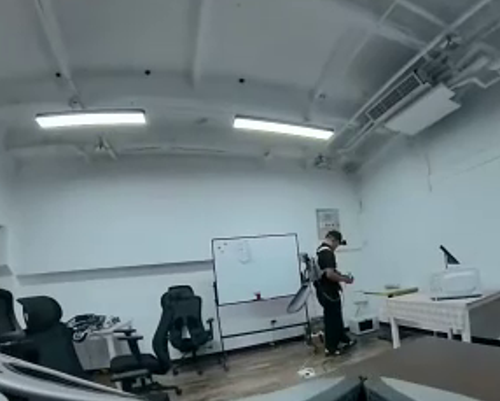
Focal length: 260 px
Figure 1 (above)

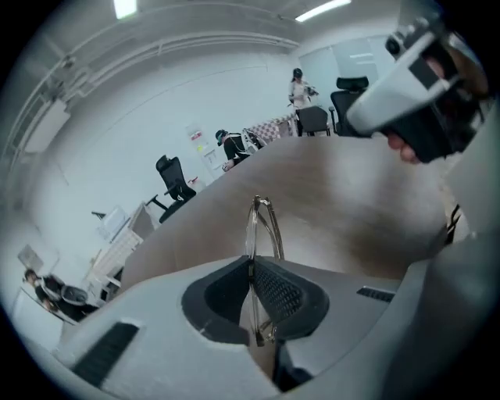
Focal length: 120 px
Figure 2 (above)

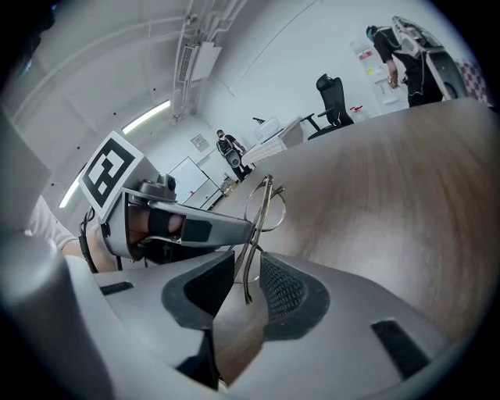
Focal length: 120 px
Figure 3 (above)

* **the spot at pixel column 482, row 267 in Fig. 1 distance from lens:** 1.98 m
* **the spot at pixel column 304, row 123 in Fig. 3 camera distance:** 1.89 m
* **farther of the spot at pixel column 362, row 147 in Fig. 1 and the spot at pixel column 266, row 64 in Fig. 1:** the spot at pixel column 362, row 147 in Fig. 1
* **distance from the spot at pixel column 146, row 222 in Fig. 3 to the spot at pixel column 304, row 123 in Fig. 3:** 2.56 m
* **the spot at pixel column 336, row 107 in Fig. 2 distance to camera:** 0.94 m
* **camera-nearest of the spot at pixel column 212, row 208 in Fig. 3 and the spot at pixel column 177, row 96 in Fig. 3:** the spot at pixel column 177, row 96 in Fig. 3
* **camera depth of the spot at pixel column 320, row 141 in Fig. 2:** 0.48 m
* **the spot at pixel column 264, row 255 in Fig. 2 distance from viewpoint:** 0.21 m
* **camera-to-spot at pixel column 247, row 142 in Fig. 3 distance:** 3.29 m
